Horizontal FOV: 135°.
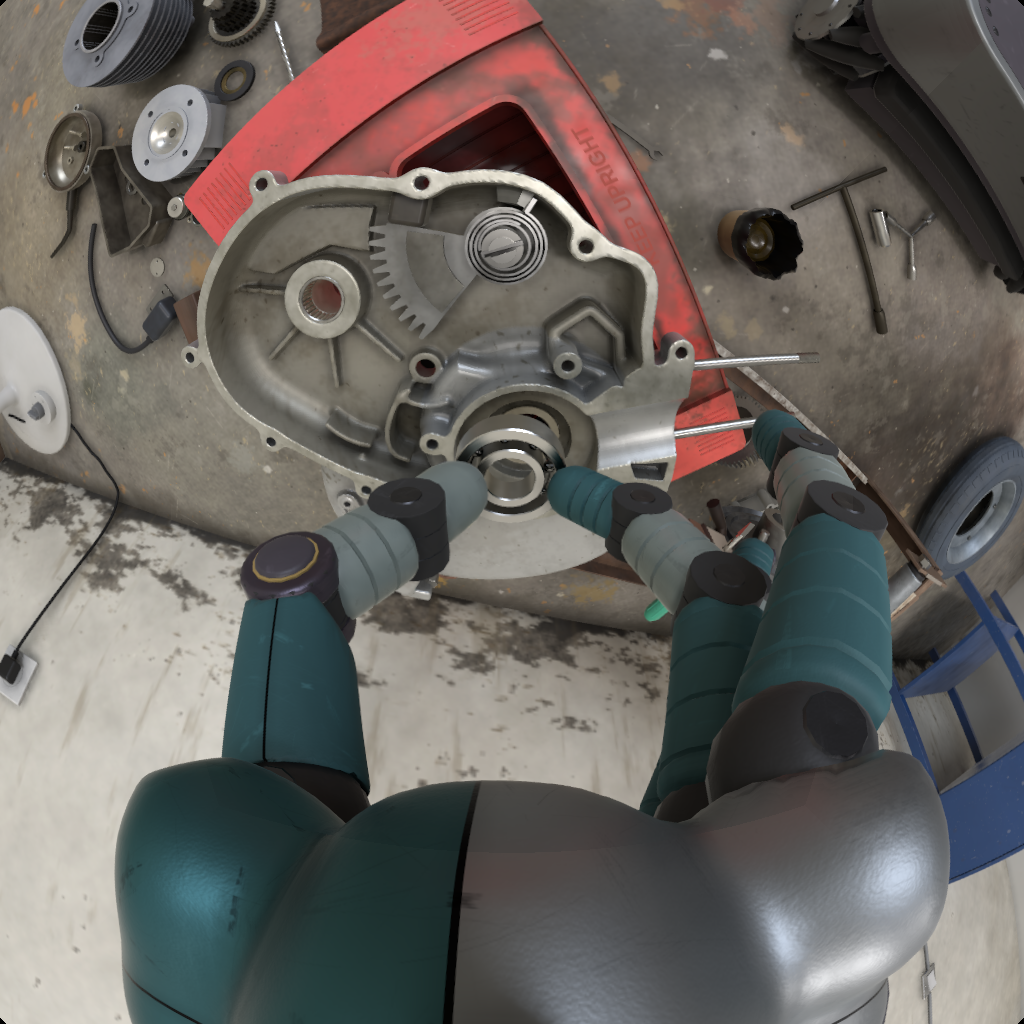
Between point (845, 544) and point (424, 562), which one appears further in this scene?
point (424, 562)

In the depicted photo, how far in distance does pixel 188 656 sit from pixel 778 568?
0.732 m

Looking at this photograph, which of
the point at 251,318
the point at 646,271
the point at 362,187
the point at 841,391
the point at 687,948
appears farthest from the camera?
the point at 841,391

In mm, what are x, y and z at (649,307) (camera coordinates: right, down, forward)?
(71, -106, 200)

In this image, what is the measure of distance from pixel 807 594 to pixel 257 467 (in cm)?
69.6

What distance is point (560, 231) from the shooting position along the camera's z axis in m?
0.201

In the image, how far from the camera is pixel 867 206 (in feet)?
1.051

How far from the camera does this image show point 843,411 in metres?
0.525

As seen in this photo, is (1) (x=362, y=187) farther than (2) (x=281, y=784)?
Yes

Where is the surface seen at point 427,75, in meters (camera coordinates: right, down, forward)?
(-0.051, -0.262, 0.162)

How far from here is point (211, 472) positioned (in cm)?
59.4

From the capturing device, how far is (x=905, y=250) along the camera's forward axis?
34.5 centimetres

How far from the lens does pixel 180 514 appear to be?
0.654 metres

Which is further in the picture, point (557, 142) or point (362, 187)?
point (557, 142)

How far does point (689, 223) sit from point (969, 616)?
2028 millimetres

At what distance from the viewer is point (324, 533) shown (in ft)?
0.466

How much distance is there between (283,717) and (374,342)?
0.220 meters

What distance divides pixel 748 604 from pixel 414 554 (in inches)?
4.56

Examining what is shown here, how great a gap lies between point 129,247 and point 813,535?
0.668 metres

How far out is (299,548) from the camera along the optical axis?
0.417 feet

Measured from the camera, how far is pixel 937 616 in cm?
100.4

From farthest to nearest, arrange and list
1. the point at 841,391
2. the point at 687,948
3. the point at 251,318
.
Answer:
the point at 841,391 > the point at 251,318 > the point at 687,948

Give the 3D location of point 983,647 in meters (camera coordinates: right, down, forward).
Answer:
(1.616, 0.465, 0.792)
